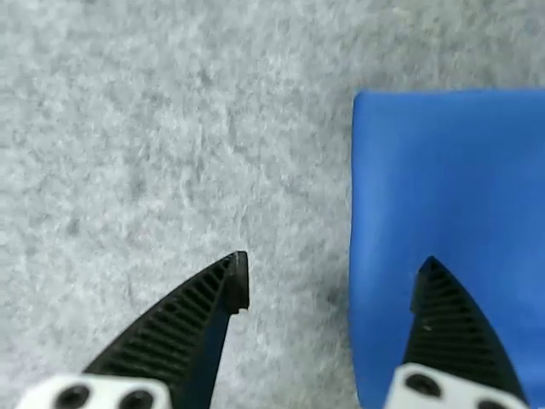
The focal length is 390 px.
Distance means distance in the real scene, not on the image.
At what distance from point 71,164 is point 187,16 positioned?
8.2 centimetres

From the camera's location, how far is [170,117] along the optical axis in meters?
0.165

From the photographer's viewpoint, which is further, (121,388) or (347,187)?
(347,187)

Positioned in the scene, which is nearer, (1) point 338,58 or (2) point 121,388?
(2) point 121,388

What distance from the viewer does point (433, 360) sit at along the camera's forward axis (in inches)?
3.29

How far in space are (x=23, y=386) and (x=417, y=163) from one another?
242 millimetres

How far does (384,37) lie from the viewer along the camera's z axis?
15.6 centimetres

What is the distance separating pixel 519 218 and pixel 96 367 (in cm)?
17.3

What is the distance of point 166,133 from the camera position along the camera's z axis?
6.61 inches

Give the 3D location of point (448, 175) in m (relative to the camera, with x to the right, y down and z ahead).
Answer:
(0.078, -0.010, 0.163)

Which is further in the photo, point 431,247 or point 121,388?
point 431,247

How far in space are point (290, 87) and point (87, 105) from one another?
0.085 metres

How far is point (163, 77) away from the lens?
0.522 feet

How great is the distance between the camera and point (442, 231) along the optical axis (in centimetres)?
17.1

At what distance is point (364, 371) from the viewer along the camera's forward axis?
0.625ft

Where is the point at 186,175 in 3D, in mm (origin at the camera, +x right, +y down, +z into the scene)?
(-35, -11, 175)

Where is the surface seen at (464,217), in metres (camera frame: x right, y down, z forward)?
(0.088, 0.008, 0.169)

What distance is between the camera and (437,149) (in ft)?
0.521

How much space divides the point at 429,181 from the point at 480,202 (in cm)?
2.5

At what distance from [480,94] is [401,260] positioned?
0.076m

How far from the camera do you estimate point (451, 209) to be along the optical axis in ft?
0.551
